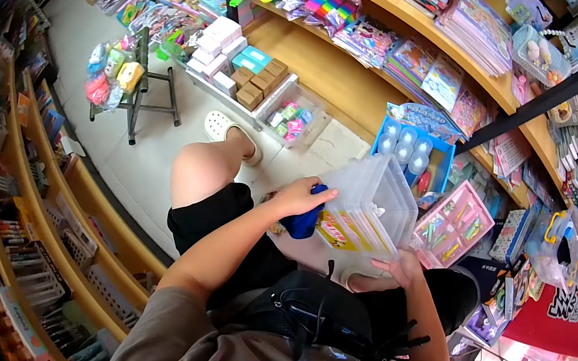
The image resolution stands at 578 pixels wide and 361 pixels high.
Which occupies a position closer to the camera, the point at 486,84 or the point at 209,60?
the point at 486,84

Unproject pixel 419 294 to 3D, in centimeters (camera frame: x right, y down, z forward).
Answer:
(25.2, 23.3, 38.8)

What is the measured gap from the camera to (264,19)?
88.6cm

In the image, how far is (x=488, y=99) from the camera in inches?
21.97

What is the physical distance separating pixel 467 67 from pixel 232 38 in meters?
0.758

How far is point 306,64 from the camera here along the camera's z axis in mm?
857

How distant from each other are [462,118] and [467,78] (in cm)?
17.5

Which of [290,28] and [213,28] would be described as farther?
[290,28]

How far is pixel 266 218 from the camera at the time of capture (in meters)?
0.401

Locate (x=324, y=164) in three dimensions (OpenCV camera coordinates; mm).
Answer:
(135, -59, 913)

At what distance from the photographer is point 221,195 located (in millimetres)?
399

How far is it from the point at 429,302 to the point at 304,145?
0.689m

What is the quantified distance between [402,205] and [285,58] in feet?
2.291

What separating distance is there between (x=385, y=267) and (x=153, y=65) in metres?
1.290

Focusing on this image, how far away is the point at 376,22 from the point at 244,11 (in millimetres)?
620

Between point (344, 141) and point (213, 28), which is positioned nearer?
point (213, 28)

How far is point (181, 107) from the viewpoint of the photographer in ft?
2.985

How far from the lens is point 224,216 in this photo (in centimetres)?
40.3

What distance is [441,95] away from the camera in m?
0.485

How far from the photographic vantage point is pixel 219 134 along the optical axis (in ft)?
2.659

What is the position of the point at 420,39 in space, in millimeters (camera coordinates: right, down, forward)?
(378, -413, 535)

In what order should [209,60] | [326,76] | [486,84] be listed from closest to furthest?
[486,84]
[209,60]
[326,76]

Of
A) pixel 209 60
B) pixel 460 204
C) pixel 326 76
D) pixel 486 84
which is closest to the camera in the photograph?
pixel 486 84
